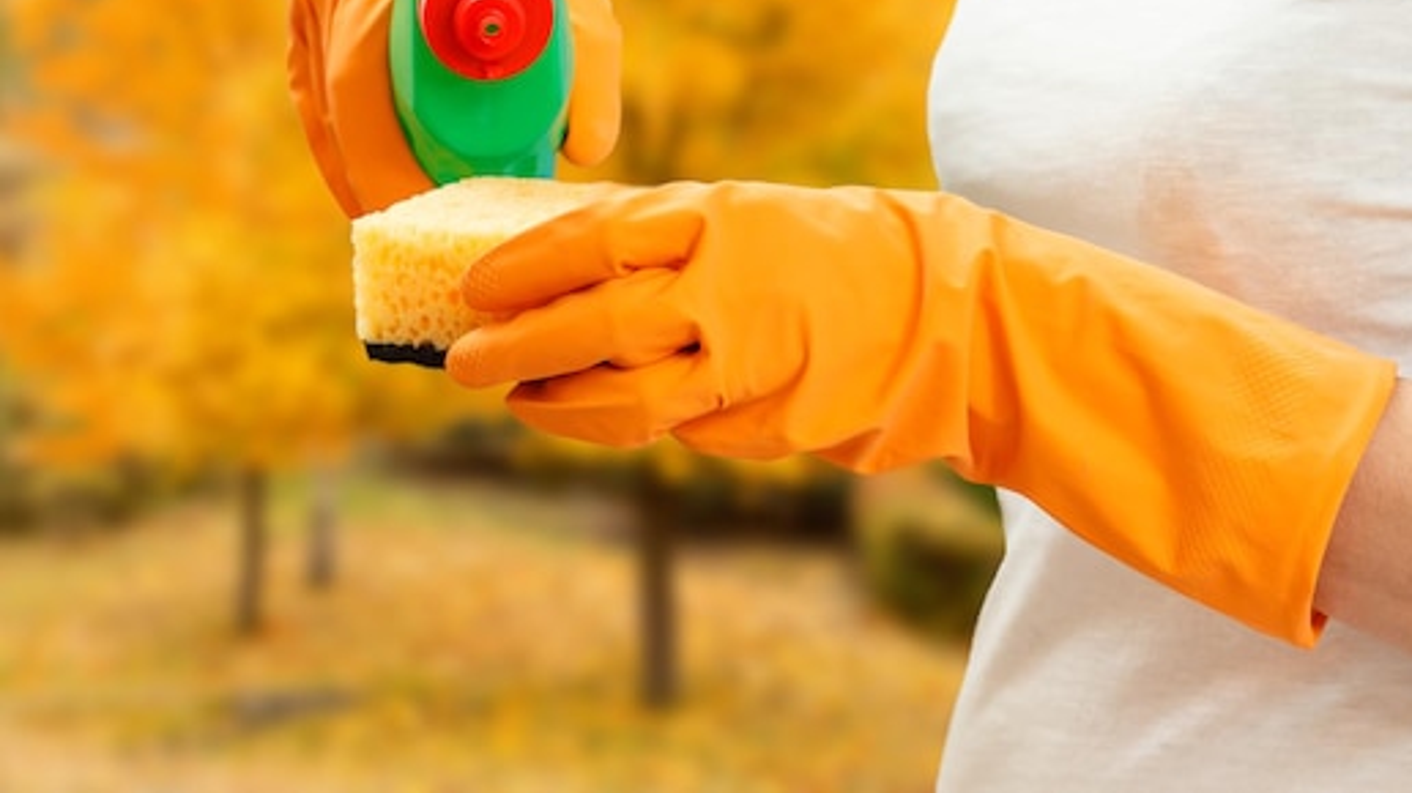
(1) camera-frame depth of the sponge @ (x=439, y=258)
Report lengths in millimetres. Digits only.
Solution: 779
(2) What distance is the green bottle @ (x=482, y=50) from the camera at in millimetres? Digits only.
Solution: 808
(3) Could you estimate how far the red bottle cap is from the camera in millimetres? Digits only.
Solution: 805
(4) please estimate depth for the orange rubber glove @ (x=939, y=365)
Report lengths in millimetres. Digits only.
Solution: 757
